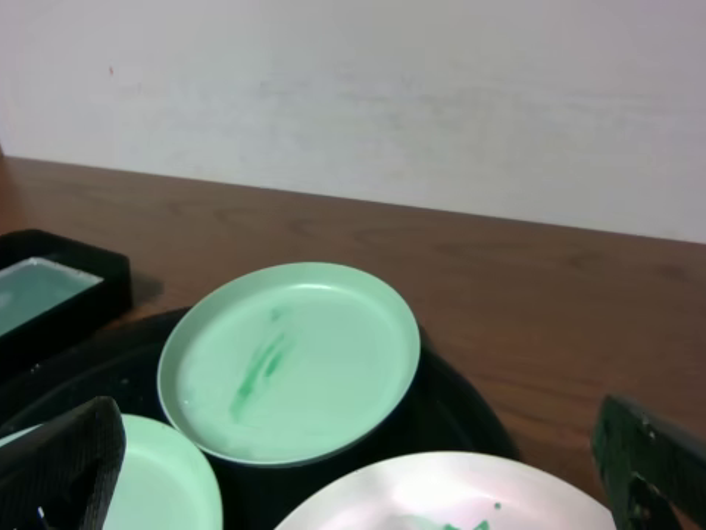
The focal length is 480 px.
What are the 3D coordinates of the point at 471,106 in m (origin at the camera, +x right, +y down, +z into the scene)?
(0.137, -0.184, 0.554)

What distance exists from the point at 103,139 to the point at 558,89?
0.711 m

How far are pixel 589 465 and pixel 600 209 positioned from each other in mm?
355

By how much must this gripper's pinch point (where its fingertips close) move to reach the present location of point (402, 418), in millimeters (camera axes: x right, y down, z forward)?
(33, 66, 217)

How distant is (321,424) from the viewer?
0.306 metres

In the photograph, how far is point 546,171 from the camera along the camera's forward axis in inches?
21.76

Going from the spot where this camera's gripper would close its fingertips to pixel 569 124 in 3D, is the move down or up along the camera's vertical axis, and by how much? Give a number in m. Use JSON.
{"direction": "up", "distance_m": 0.188}

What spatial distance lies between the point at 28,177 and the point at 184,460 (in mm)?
738

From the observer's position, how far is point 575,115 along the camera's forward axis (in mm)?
516

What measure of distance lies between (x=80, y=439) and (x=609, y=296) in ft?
1.479

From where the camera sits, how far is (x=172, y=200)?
68.3 cm

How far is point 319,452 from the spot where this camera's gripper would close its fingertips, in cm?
20.0

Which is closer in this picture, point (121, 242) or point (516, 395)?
point (516, 395)

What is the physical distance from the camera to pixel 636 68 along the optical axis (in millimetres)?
476

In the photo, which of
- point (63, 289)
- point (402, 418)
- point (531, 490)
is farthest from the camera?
point (63, 289)

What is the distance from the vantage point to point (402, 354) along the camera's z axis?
1.100ft

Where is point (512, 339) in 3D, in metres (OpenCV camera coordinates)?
(0.129, 0.060, 0.387)

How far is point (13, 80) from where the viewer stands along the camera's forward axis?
32.45 inches

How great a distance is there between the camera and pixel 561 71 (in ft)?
1.651

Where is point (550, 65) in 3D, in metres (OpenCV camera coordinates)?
(0.210, -0.212, 0.504)

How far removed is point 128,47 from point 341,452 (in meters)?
0.683

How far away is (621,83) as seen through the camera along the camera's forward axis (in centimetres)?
48.6

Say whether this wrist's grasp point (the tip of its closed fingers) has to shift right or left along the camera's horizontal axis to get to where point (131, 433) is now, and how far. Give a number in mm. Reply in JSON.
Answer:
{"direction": "left", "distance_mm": 136}

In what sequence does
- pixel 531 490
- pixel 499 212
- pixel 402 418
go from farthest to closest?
pixel 499 212 → pixel 402 418 → pixel 531 490

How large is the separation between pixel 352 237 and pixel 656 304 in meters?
0.310

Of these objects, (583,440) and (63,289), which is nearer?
(583,440)

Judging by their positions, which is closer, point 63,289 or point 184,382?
point 184,382
